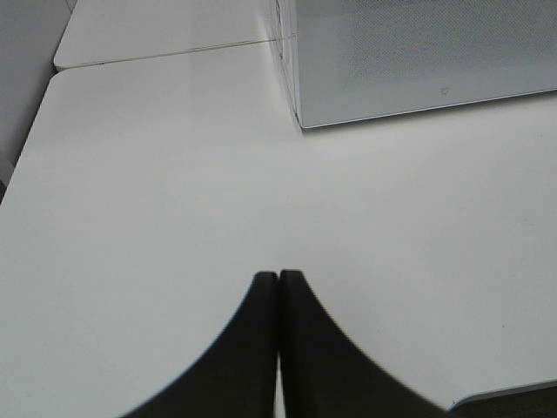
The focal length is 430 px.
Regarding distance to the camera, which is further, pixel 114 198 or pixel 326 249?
pixel 114 198

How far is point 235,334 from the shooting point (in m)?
0.084

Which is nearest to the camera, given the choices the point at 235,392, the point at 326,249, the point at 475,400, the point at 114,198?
the point at 235,392

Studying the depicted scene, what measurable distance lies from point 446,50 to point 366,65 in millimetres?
89

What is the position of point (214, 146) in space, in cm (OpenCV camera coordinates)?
(-8.0, -5.6, 55.0)

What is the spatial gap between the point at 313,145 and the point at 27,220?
0.346 metres

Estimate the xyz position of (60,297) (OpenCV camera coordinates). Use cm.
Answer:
(-21.1, 10.5, 42.4)

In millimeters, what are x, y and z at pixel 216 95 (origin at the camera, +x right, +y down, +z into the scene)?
(-88, -138, 626)

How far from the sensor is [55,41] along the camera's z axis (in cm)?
76.3

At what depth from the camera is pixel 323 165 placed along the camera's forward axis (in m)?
0.507

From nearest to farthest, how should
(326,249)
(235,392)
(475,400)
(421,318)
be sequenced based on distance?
1. (235,392)
2. (475,400)
3. (421,318)
4. (326,249)

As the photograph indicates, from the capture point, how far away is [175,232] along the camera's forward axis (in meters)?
0.462

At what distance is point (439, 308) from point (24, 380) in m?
0.363

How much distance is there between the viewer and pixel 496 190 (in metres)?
0.456

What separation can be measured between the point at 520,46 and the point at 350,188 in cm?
24.9

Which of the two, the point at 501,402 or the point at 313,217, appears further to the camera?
the point at 313,217

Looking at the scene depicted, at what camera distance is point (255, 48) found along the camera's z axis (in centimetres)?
70.2

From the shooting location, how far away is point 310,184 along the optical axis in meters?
0.490

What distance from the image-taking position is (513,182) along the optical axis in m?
0.461

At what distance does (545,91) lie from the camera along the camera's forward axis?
538mm

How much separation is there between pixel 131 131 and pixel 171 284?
26.1cm

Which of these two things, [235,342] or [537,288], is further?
[537,288]

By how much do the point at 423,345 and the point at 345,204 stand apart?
0.162 m
